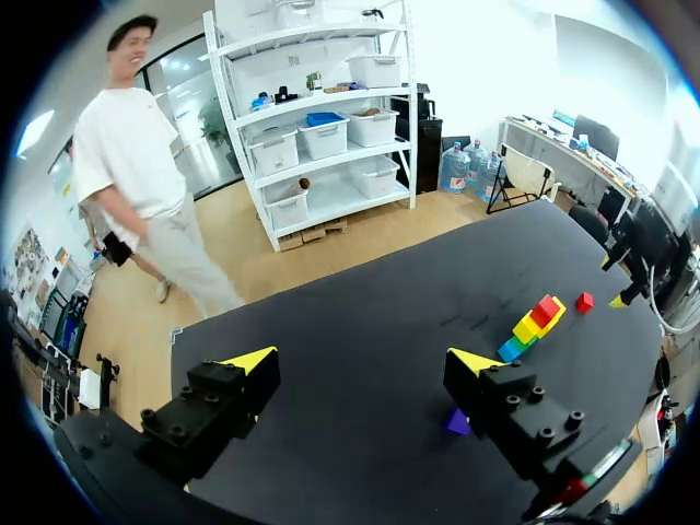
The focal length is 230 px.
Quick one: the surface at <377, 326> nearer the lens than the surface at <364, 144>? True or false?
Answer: True
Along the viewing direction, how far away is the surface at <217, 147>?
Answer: 2.168 m
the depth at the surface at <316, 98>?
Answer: 1.022 m
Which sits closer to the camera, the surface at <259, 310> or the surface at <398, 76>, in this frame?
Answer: The surface at <259, 310>
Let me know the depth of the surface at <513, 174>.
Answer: 1.346 m
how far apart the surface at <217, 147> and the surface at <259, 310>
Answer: 2.855 m
